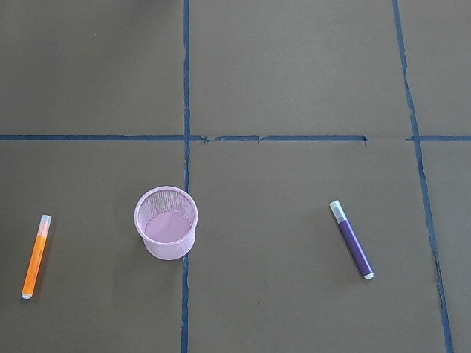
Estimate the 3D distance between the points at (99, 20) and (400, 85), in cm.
57.0
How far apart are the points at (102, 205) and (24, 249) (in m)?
0.140
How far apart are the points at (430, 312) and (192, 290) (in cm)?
36.5
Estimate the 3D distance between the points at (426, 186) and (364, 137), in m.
0.129
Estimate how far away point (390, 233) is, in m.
0.845
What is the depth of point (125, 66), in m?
0.945
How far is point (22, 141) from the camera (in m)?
0.893
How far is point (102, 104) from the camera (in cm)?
92.5
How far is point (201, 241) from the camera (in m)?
0.829
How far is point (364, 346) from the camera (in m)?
0.779
